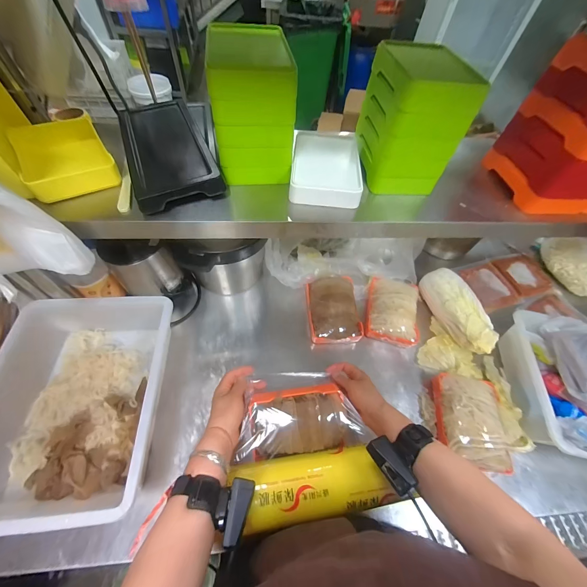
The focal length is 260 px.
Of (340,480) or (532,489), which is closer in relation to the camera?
(340,480)

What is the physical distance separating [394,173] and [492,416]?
0.491 metres

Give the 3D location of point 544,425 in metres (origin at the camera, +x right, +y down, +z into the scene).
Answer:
(0.456, 0.241, 0.479)

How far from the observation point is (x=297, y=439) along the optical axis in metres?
0.438

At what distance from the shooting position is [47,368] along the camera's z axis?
21.12 inches

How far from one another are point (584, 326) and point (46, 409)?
1094mm

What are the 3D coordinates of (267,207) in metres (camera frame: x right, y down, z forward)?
(-0.064, -0.210, 0.642)

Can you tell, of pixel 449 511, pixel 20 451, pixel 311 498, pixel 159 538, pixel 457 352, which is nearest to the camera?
pixel 159 538

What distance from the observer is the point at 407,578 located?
20.2cm

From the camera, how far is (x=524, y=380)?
1.771 feet

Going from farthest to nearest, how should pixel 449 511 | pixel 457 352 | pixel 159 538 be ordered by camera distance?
pixel 457 352, pixel 449 511, pixel 159 538

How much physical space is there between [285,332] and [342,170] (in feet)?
1.471

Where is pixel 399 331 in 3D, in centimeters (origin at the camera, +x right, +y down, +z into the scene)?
(24.3, 8.7, 60.5)

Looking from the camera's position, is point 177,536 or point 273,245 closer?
point 177,536

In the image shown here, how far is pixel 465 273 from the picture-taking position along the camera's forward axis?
762 millimetres

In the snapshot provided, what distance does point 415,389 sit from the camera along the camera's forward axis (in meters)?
0.580

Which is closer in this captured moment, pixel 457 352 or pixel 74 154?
pixel 74 154

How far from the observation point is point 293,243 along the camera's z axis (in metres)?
0.663

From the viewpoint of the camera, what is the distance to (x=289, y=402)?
0.455 meters

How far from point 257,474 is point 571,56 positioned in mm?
788

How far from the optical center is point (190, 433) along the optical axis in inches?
19.93

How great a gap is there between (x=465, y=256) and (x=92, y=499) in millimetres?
1057

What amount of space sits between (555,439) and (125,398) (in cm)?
77.2
